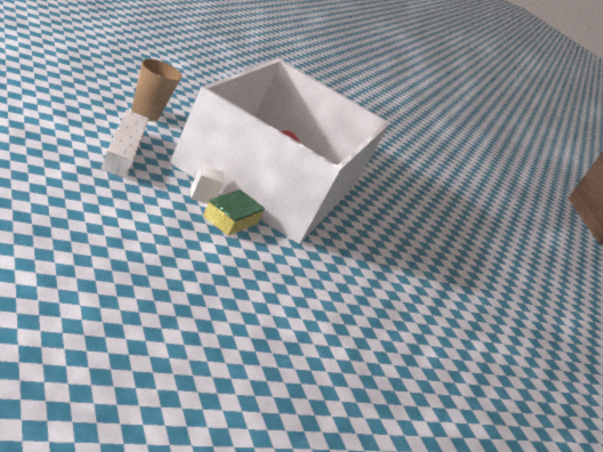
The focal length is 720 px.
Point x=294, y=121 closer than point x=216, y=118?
Nope
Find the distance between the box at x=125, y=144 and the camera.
About 4.2 ft.
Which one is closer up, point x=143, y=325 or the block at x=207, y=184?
It looks like point x=143, y=325 is nearer.
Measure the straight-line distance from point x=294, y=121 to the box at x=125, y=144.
My estimate is 1.7 ft.
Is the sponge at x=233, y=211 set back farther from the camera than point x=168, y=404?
Yep
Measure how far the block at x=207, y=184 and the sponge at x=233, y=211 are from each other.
That's roughly 0.3 ft.
